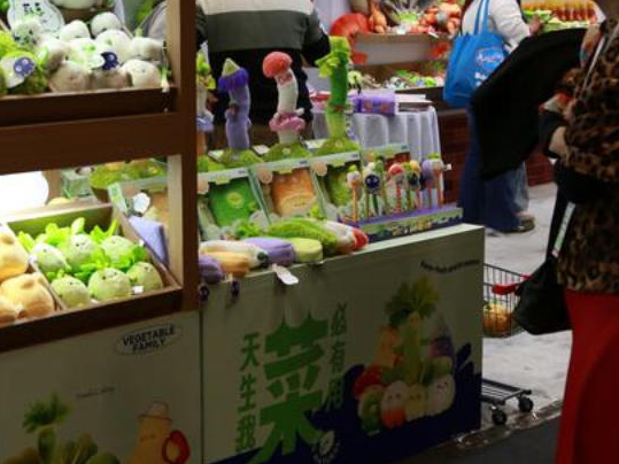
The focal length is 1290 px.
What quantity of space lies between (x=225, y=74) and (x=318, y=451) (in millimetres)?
1192

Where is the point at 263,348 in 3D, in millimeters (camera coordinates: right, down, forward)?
(-132, 333, 3713)

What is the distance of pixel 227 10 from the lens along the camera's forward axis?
189 inches

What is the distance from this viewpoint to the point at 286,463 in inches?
151

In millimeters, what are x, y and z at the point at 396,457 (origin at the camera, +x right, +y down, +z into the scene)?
(278, 720, 4175)

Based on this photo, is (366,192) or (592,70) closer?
(592,70)

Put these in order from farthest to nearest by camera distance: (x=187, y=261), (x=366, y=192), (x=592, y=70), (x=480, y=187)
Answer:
(x=480, y=187) > (x=366, y=192) > (x=187, y=261) > (x=592, y=70)

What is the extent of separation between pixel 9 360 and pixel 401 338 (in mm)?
1420

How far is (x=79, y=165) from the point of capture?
10.6 feet

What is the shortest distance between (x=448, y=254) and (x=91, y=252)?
1.29 metres

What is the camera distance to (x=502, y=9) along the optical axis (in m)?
7.46

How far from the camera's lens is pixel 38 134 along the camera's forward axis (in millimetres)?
3131

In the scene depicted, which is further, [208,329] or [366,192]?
[366,192]

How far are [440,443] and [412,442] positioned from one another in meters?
0.15

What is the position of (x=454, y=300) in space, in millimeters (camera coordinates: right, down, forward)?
(474, 223, 4274)

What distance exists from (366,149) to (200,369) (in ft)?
3.70

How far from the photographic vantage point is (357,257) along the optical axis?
12.9 ft

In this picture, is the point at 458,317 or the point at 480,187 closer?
the point at 458,317

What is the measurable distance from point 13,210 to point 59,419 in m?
0.72

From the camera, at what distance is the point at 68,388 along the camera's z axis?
3.25m

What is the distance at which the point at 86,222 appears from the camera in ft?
12.0

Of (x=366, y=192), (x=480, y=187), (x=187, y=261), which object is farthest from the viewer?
(x=480, y=187)

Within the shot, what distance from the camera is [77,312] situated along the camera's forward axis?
324 centimetres
